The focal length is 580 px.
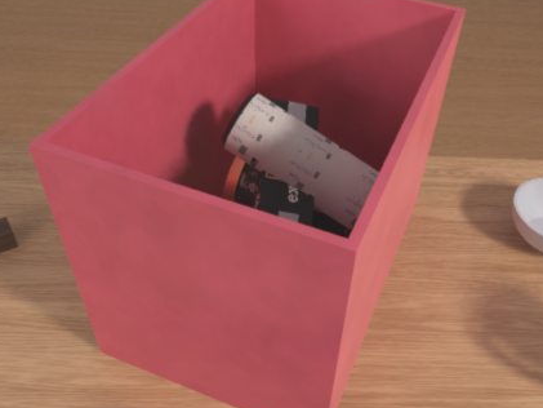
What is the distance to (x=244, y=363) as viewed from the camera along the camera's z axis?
0.409 m

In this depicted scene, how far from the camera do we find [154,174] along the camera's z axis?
1.571 ft

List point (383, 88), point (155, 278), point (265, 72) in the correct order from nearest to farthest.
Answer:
1. point (155, 278)
2. point (383, 88)
3. point (265, 72)

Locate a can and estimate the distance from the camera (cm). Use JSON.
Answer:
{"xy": [299, 158], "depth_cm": 45.9}

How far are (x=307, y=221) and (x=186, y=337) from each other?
0.127 meters

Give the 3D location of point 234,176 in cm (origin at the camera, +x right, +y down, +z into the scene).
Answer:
(-3.5, -2.6, 54.6)

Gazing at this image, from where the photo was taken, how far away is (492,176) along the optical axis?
2.198 feet

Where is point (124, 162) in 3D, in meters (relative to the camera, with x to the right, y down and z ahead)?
(-0.107, -0.031, 0.433)

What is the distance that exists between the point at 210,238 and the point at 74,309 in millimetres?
255

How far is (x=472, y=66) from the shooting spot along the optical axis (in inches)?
99.37

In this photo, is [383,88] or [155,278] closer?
[155,278]

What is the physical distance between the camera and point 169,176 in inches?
19.86

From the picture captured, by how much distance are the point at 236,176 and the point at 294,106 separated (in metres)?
0.085

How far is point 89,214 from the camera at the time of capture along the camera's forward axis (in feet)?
1.203

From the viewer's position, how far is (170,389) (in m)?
0.473

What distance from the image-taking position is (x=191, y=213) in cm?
32.4

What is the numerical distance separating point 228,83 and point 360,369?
0.950ft

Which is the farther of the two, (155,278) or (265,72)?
(265,72)
